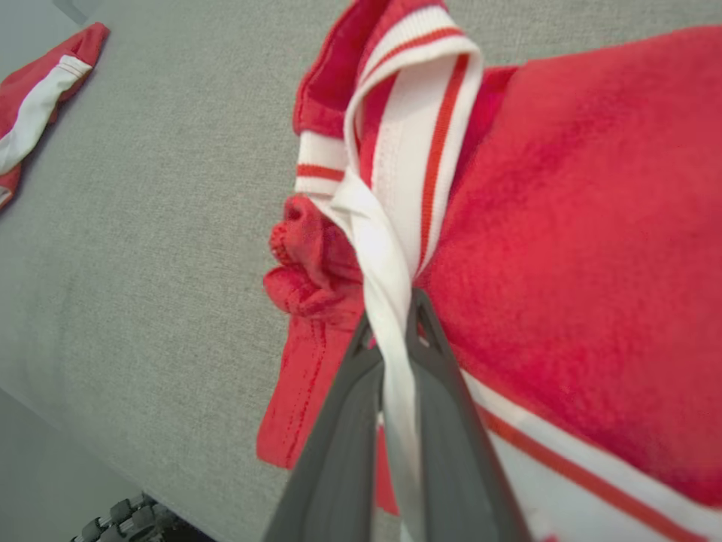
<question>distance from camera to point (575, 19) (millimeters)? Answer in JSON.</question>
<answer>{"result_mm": 167}</answer>
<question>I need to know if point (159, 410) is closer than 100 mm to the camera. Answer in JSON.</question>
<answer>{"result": false}</answer>
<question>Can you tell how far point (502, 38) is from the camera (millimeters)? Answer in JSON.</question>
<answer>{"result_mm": 178}</answer>
